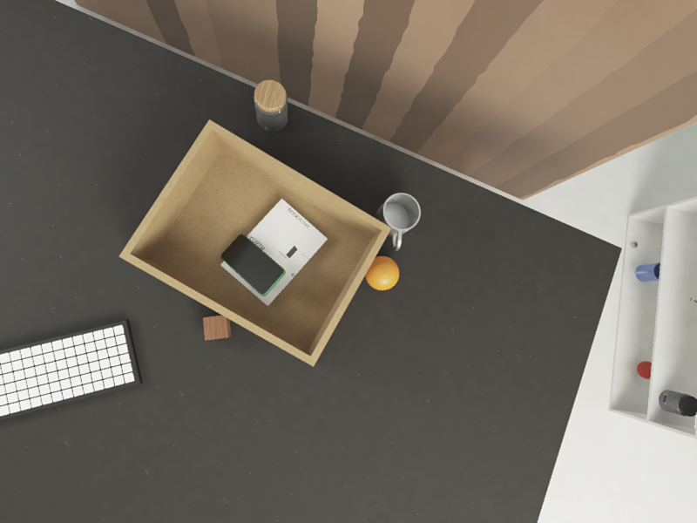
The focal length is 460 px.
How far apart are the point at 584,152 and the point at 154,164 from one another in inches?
44.83

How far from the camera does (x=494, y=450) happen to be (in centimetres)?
99.2

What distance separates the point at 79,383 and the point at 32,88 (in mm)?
606

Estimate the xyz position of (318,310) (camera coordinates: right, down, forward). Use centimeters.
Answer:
(-6.4, 10.4, 96.9)

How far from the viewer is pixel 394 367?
0.981m

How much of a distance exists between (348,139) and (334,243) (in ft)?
0.776

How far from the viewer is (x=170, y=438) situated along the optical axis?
910 mm

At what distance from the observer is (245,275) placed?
91.6cm

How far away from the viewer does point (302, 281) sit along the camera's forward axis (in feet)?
3.185

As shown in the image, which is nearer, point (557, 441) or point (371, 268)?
point (371, 268)

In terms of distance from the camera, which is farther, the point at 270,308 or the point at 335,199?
the point at 270,308

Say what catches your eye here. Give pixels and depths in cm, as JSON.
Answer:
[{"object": "mug", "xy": [399, 216], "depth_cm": 101.1}, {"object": "phone", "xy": [253, 264], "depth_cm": 92.1}, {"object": "jar", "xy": [271, 105], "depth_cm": 88.5}, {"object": "cube", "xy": [216, 327], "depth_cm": 89.9}]

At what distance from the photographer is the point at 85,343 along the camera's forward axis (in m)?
0.894

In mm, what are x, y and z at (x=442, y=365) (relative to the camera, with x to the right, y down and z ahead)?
(203, 226, 995)

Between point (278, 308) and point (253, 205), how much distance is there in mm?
224

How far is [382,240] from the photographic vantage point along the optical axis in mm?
882

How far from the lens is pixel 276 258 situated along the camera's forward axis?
0.954 meters

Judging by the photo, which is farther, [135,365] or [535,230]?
[535,230]
